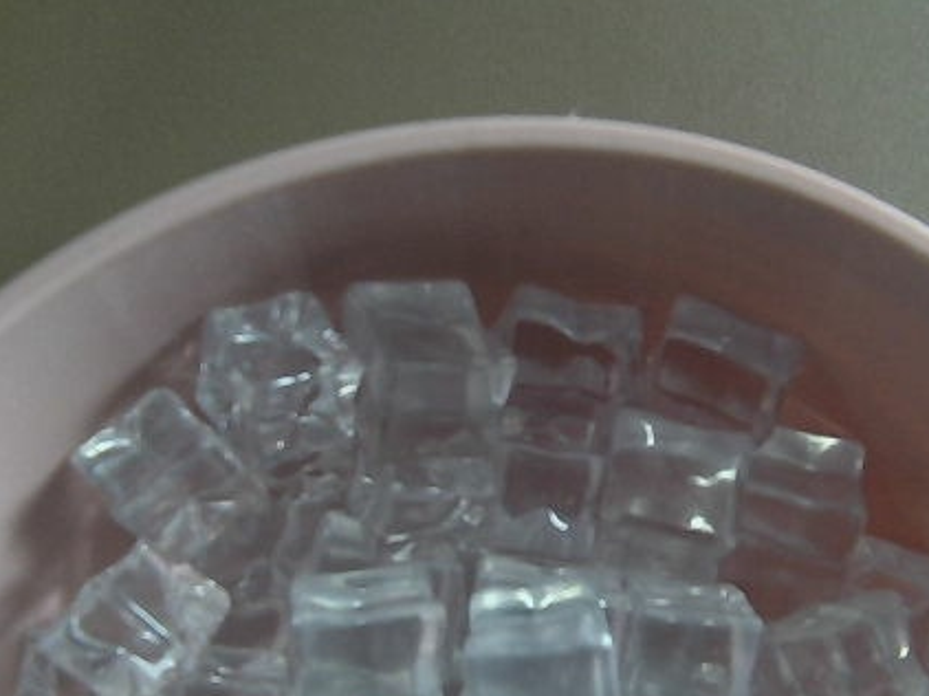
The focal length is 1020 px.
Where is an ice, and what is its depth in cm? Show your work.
Position in the image: (278, 382)
Edge pixels: (278, 296), (278, 476)
Span in the image = 476 - 296 = 180 px
Actual span ≈ 2.8 cm
Distance = focal length * actual span / span in the image = 1020 * 2.8 / 180 = 15.9 cm
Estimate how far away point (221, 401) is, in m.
0.154
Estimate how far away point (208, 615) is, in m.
0.163
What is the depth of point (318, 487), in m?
0.161
